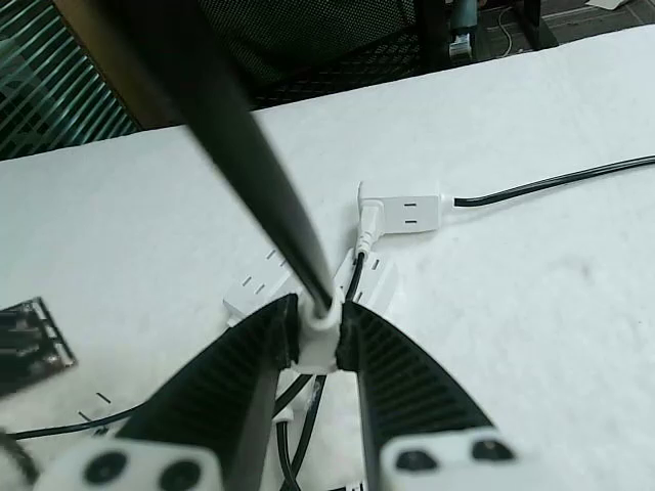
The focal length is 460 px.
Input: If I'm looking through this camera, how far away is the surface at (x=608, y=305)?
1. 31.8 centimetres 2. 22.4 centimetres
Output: 2
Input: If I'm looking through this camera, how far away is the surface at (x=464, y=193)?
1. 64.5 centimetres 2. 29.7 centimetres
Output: 2
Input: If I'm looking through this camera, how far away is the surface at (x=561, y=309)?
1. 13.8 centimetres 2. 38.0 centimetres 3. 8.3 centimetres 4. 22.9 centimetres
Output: 4
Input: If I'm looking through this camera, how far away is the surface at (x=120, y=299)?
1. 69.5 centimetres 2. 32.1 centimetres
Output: 2
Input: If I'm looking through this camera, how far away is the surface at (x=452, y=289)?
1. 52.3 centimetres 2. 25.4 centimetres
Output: 2
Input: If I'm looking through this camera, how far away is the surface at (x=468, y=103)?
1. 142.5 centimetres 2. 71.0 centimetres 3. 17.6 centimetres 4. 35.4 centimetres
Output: 4
